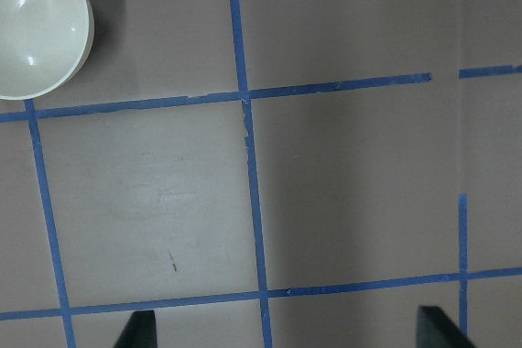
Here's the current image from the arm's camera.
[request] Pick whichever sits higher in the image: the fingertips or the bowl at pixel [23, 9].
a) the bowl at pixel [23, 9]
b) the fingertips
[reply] a
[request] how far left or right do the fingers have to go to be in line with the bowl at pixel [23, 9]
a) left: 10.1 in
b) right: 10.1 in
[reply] a
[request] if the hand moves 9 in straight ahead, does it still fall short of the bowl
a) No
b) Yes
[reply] b
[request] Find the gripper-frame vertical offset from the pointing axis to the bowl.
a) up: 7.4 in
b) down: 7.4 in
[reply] a
